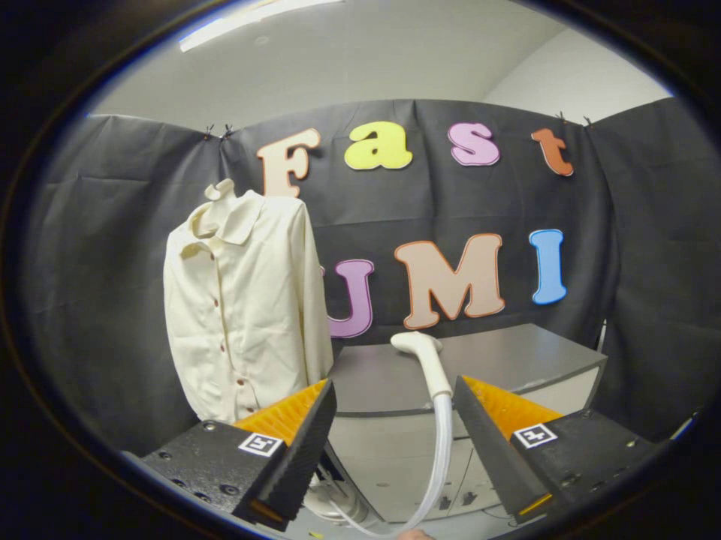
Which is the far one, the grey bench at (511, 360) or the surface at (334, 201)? the surface at (334, 201)
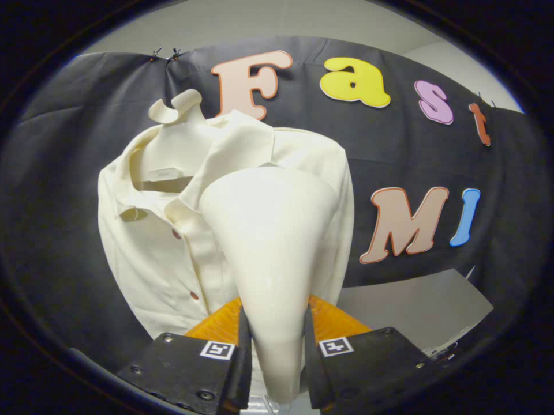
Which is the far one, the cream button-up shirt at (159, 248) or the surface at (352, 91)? the surface at (352, 91)
